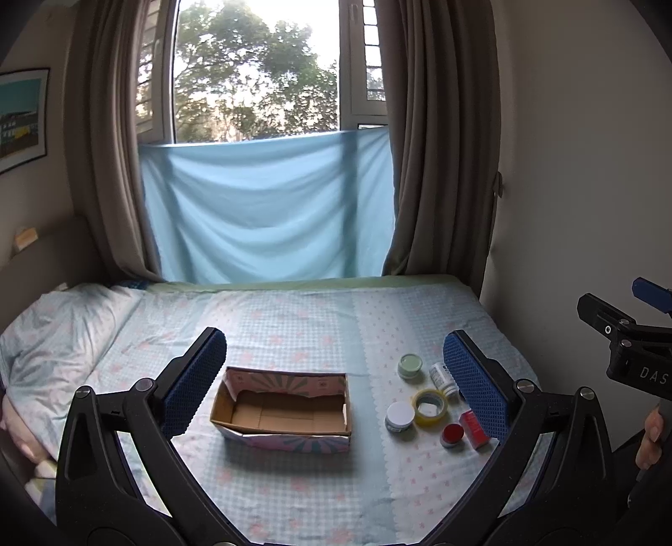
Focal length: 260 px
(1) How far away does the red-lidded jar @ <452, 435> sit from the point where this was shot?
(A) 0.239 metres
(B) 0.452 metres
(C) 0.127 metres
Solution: B
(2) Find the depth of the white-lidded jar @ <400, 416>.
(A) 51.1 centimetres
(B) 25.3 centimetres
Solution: A
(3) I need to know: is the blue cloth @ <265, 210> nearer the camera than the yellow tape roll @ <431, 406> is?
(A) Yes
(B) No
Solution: B
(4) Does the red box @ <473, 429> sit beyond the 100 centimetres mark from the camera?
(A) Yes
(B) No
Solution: B
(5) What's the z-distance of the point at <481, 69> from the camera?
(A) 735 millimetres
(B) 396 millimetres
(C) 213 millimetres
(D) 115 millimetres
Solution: A
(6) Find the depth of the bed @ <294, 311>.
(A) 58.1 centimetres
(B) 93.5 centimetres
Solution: B
